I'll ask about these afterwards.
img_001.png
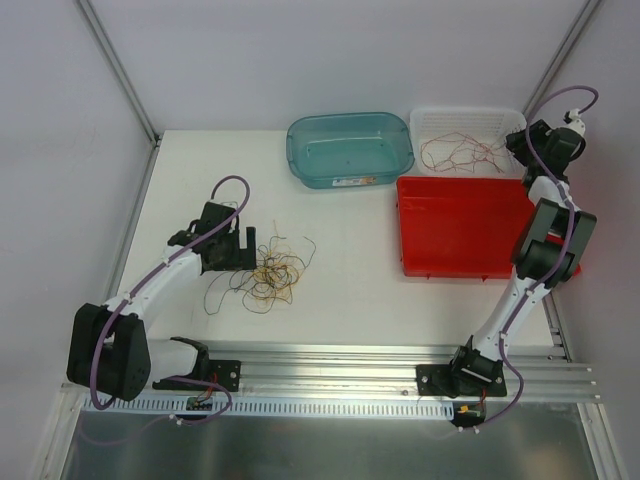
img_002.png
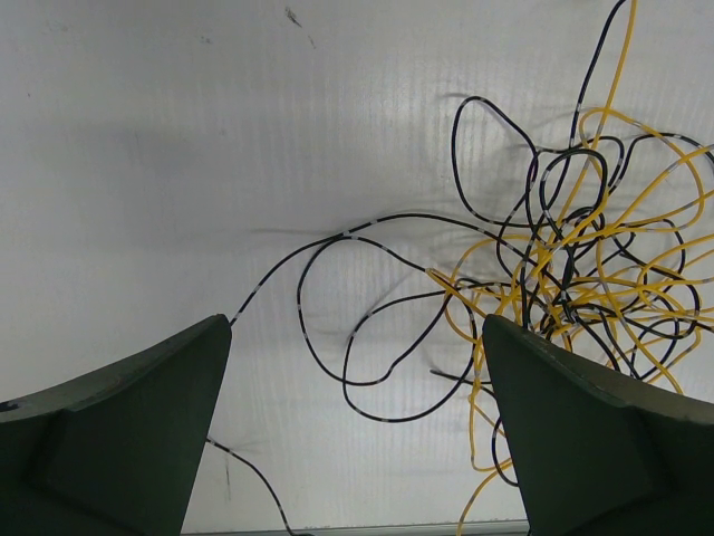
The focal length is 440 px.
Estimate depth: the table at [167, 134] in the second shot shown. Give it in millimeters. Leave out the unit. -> 175
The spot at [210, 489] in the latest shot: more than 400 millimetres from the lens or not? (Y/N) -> N
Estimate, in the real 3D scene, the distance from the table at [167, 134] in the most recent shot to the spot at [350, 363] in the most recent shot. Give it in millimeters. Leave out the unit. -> 132
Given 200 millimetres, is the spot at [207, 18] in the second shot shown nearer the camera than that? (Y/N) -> Y
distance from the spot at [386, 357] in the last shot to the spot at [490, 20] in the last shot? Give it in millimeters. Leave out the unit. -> 153
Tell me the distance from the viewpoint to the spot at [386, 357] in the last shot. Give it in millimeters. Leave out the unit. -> 221
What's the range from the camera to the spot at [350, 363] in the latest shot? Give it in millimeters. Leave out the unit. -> 221
